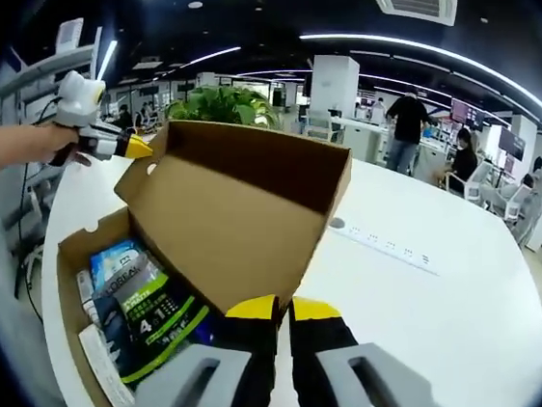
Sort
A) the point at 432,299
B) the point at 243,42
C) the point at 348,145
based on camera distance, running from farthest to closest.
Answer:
the point at 243,42 > the point at 348,145 > the point at 432,299

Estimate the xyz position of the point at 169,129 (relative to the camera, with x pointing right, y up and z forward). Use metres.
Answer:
(-0.172, 0.124, 0.296)

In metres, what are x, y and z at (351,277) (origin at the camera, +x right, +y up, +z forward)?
(0.126, -0.117, 0.288)

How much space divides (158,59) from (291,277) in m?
6.882

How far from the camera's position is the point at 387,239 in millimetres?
370

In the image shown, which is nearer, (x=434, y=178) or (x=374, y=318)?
(x=374, y=318)

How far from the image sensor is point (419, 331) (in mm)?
183

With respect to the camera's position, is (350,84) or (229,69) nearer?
(350,84)

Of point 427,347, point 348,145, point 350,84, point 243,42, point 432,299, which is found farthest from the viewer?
point 350,84

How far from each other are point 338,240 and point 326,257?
0.187 feet

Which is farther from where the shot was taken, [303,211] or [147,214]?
[147,214]

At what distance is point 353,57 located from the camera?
4232 millimetres

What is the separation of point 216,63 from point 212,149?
6.862 m

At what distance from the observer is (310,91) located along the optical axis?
17.015 feet

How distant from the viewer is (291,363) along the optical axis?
0.568ft

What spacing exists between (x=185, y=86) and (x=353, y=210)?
23.506ft

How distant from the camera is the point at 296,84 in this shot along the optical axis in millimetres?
5476

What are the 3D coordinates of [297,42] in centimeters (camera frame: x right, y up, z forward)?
(59.0, 401.0, 386.3)

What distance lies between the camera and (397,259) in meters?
0.315

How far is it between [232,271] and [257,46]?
581.1cm

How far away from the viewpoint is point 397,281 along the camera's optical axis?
0.272 metres

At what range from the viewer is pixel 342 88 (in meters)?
4.536

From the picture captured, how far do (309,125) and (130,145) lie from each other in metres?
3.347
